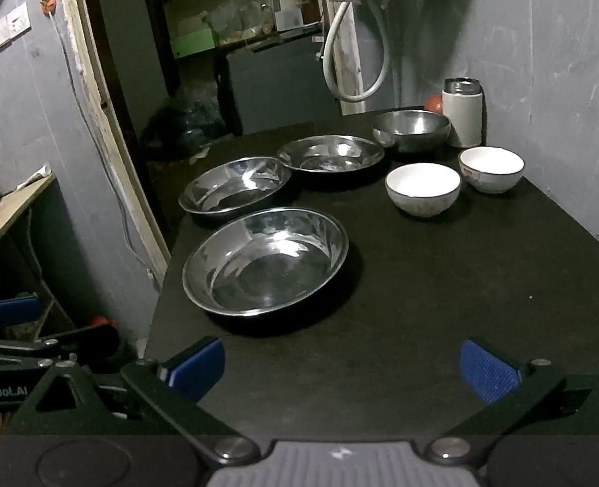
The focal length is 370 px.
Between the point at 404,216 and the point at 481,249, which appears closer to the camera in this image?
the point at 481,249

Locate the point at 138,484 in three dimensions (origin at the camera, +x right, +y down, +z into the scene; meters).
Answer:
(-0.025, 0.035, 0.043)

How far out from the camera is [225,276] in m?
0.378

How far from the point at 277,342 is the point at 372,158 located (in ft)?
1.069

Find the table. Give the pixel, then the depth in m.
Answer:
[488,284], 0.303 m

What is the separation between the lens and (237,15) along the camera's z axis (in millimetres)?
1856

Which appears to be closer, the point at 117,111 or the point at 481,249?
the point at 481,249

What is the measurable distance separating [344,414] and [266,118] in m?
1.277

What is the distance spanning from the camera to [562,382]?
65mm

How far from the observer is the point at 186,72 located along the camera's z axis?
77.60 inches

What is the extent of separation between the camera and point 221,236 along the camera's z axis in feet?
1.352

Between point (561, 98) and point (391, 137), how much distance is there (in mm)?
246

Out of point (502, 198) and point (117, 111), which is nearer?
point (502, 198)

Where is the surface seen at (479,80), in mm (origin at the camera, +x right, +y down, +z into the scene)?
(284, -268, 507)

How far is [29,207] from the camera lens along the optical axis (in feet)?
3.012

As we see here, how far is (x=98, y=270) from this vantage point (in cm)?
121.5

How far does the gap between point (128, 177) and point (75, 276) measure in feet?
1.542

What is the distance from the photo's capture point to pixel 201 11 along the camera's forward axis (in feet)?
5.984
